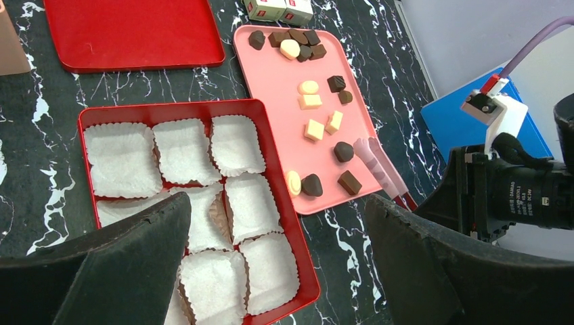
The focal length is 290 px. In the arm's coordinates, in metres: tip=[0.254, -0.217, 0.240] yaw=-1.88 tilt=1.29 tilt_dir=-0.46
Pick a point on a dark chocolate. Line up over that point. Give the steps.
Dark chocolate: pixel (343, 150)
Spot straight below the gripper: (186, 243)
Offset right in the image ≈ 0.217 m
Offset up in the image ≈ 0.153 m
Image right, in the arm's axes = (cos(yaw), sin(yaw)) = (cos(-1.88), sin(-1.88)) = (-0.304, -0.953)
Image up, in the arm's axes = (-sin(yaw), cos(yaw)) = (0.953, -0.304)
Move = offset right × image right + offset up × image up = 0.217 × (-0.304, -0.953) + 0.153 × (0.953, -0.304) = (0.080, -0.253) m
New position = tip + move = (0.254, -0.217) + (0.080, -0.253) = (0.334, -0.470) m
Distance to move = √(0.080² + (-0.253)²) = 0.265 m
Lined up before the move (within 0.02 m)? 0.265 ≥ 0.02, so no
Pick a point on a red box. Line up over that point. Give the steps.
Red box: pixel (152, 114)
Spot straight below the gripper: (186, 243)
Offset right in the image ≈ -0.061 m
Offset up in the image ≈ 0.131 m
Image right, in the arm's axes = (cos(yaw), sin(yaw)) = (cos(-1.88), sin(-1.88)) = (-0.304, -0.953)
Image up, in the arm's axes = (-sin(yaw), cos(yaw)) = (0.953, -0.304)
Move = offset right × image right + offset up × image up = -0.061 × (-0.304, -0.953) + 0.131 × (0.953, -0.304) = (0.143, 0.018) m
New position = tip + move = (0.254, -0.217) + (0.143, 0.018) = (0.397, -0.199) m
Distance to move = √(0.143² + 0.018²) = 0.144 m
Lined up before the move (within 0.02 m)? 0.144 ≥ 0.02, so no
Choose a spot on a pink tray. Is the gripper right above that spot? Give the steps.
Pink tray: pixel (273, 74)
Spot straight below the gripper: (186, 243)
Offset right in the image ≈ 0.100 m
Offset up in the image ≈ 0.267 m
Image right, in the arm's axes = (cos(yaw), sin(yaw)) = (cos(-1.88), sin(-1.88)) = (-0.304, -0.953)
Image up, in the arm's axes = (-sin(yaw), cos(yaw)) = (0.953, -0.304)
Move = offset right × image right + offset up × image up = 0.100 × (-0.304, -0.953) + 0.267 × (0.953, -0.304) = (0.224, -0.176) m
New position = tip + move = (0.254, -0.217) + (0.224, -0.176) = (0.478, -0.393) m
Distance to move = √(0.224² + (-0.176)²) = 0.285 m
Lined up (within 0.02 m)? 0.285 ≥ 0.02, so no
